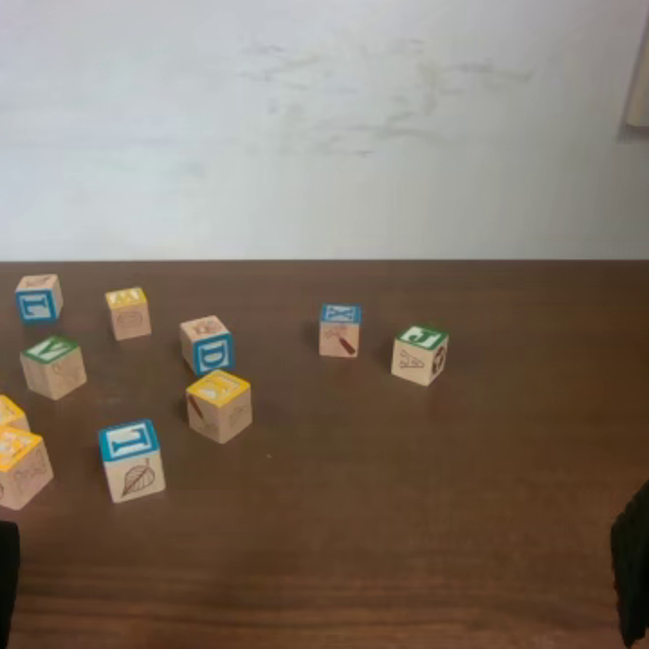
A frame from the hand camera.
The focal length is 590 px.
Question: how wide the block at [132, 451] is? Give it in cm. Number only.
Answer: 2.9

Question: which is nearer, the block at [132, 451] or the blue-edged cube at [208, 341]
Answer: block

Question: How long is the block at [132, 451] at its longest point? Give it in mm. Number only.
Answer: 41

